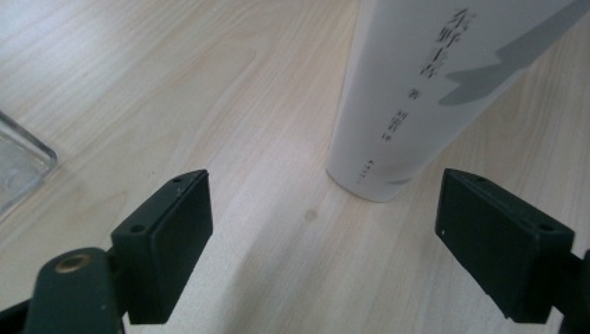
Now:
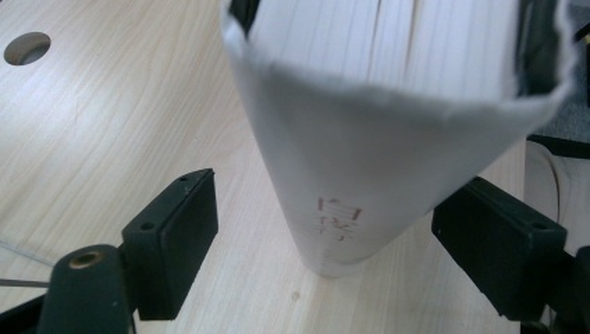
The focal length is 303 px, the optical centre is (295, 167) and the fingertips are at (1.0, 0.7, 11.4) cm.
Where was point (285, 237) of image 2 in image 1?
[310, 140]
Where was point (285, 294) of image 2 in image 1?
[297, 210]
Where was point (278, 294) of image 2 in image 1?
[287, 208]
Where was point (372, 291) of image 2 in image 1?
[420, 226]
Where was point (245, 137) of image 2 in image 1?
[276, 21]
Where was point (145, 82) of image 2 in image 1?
out of view
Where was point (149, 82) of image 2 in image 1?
out of view
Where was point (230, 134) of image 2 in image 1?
[257, 15]
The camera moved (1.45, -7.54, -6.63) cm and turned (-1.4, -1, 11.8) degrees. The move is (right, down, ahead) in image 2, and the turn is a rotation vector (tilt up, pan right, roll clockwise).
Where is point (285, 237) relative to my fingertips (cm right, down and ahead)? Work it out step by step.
In image 1: (310, 140)
Lens distortion: small
Corrected for the turn = (310, 140) rotated by (1.4, 1, -11.8) degrees = (309, 129)
Shift in y = 129 - 237 = -108 px
Pixels from centre = 129 - 167 = -38 px
Depth = (focal length * move down - pixels from centre * move ahead) / shift = (303 * (-7.54) - (-38) * (-6.63)) / (-108) = (-2284.62 - 251.94) / (-108) = -2536.56 / (-108) = 23.5 cm
Right of the camera = (x - centre x) * depth / focal length = (285 - 295) * 23.5 / 303 = -0.8 cm
Down from the camera = (y - centre y) * depth / focal length = (237 - 167) * 23.5 / 303 = 5.4 cm
Offset = (right, down, depth) - fingertips = (-0.8, 5.4, 23.5) - (1.0, 0.7, 11.4) = (-1.8, 4.7, 12.1) cm
If I closed now, would that point be between the fingertips? no
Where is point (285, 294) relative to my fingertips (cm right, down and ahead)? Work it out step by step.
In image 1: (297, 210)
Lens distortion: small
Corrected for the turn = (297, 210) rotated by (1.4, 1, -11.8) degrees = (310, 201)
Shift in y = 201 - 294 = -93 px
Pixels from centre = 201 - 167 = 34 px
Depth = (focal length * move down - pixels from centre * move ahead) / shift = (303 * (-7.54) - 34 * (-6.63)) / (-93) = (-2284.62 - (-225.42)) / (-93) = -2059.2 / (-93) = 22.1 cm
Right of the camera = (x - centre x) * depth / focal length = (285 - 295) * 22.1 / 303 = -0.7 cm
Down from the camera = (y - centre y) * depth / focal length = (294 - 167) * 22.1 / 303 = 9.3 cm
Offset = (right, down, depth) - fingertips = (-0.7, 9.3, 22.1) - (1.0, 0.7, 11.4) = (-1.7, 8.6, 10.7) cm
If I closed now, would that point be between the fingertips? no
